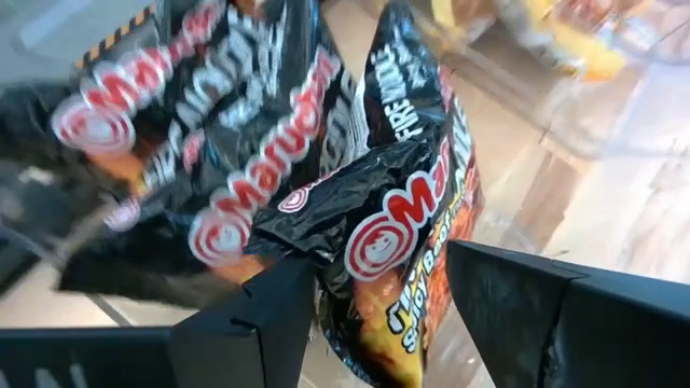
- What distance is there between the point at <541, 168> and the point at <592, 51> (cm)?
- 8 cm
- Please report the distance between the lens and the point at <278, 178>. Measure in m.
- 0.13 m
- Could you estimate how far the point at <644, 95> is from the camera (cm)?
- 27 cm
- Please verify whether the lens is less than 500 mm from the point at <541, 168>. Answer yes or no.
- Yes
